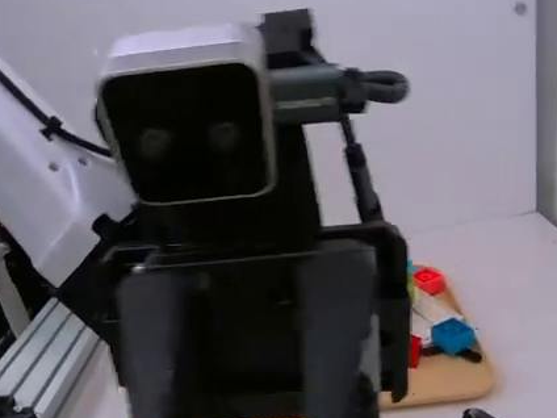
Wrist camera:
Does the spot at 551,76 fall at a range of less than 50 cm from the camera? No
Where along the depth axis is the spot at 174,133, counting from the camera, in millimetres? 131
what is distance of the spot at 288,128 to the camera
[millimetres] 154
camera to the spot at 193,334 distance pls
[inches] 6.0
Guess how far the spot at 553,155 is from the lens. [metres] 0.828
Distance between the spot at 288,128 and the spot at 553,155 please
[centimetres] 79.7
